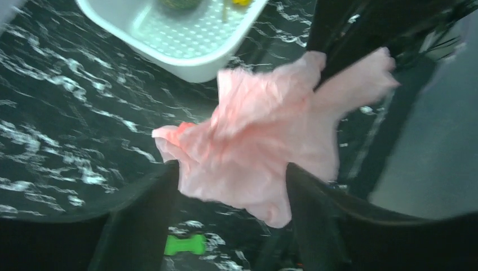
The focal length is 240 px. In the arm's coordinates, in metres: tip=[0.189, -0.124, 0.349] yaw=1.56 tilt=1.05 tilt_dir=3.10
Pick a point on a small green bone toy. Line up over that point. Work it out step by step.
Small green bone toy: at (193, 245)
Going straight down, the gripper lands at: (225, 175)
Gap right in the image ≈ -0.057 m
Gap up in the image ≈ -0.126 m
Image right, in the arm's axes = (cos(yaw), sin(yaw)) = (cos(1.56), sin(1.56)) = (0.011, 1.000)
Image up, in the arm's axes = (-sin(yaw), cos(yaw)) = (-1.000, 0.011)
Move = gap right · image right + gap up · image up = -0.057 · (0.011, 1.000) + (-0.126) · (-1.000, 0.011) = (0.125, -0.058) m
Goal = tip + move = (0.189, -0.124) + (0.125, -0.058) = (0.314, -0.182) m
Distance to move = √(0.125² + (-0.058)²) = 0.138 m
Lined up before the move (within 0.02 m)? 0.138 ≥ 0.02, so no
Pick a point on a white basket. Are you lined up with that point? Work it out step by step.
White basket: at (185, 39)
Going straight down, the gripper lands at: (225, 175)
Gap right in the image ≈ -0.089 m
Gap up in the image ≈ 0.287 m
Image right, in the arm's axes = (cos(yaw), sin(yaw)) = (cos(1.56), sin(1.56)) = (0.011, 1.000)
Image up, in the arm's axes = (-sin(yaw), cos(yaw)) = (-1.000, 0.011)
Move = gap right · image right + gap up · image up = -0.089 · (0.011, 1.000) + 0.287 · (-1.000, 0.011) = (-0.288, -0.086) m
Goal = tip + move = (0.189, -0.124) + (-0.288, -0.086) = (-0.099, -0.210) m
Distance to move = √((-0.288)² + (-0.086)²) = 0.301 m
Lined up (within 0.02 m)? 0.301 ≥ 0.02, so no
